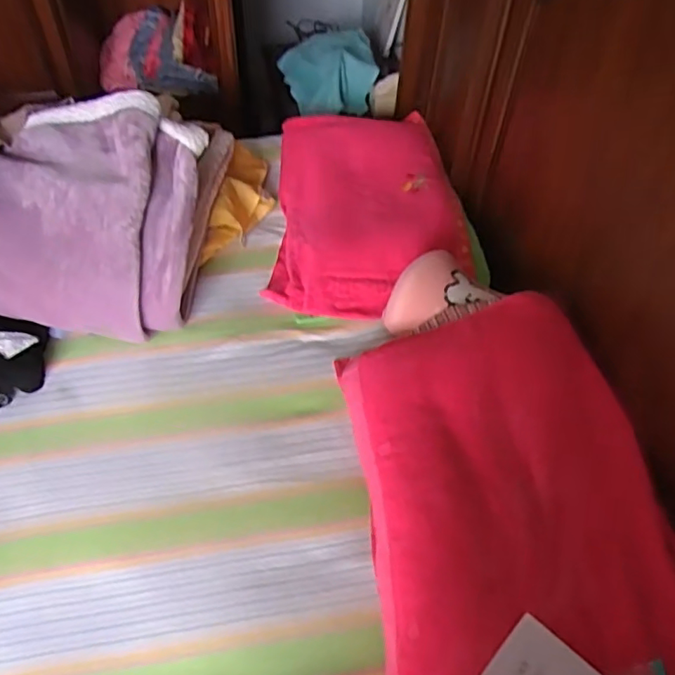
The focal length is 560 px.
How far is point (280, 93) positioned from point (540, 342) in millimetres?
1338

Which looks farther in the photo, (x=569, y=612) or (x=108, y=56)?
(x=108, y=56)

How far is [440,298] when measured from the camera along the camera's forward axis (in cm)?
100.2

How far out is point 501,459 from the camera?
0.78 meters

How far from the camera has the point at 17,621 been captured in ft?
2.42

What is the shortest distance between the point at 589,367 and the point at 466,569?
335mm

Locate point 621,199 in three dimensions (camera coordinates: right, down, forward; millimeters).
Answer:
(396, -192, 824)

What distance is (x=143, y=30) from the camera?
7.316 feet

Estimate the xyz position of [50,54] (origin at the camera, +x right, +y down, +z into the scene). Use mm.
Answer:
(-1011, -989, 1954)

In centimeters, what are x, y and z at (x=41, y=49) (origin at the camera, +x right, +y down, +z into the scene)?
(-105.1, -101.3, 196.7)

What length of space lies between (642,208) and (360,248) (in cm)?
54.8

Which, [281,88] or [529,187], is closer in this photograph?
[529,187]

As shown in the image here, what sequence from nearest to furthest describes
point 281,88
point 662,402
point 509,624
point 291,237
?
point 509,624 → point 662,402 → point 291,237 → point 281,88

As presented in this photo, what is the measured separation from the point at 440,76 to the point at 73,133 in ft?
2.89

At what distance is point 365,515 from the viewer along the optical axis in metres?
0.86

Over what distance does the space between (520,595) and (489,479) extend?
150 mm

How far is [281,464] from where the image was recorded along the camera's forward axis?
2.956 ft

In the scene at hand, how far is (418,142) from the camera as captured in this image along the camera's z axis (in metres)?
1.39

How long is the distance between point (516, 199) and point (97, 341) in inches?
33.50

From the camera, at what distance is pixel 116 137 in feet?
3.42

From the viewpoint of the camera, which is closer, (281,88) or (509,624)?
(509,624)

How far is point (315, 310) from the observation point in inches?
44.04

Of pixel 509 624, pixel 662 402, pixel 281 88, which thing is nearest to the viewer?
pixel 509 624
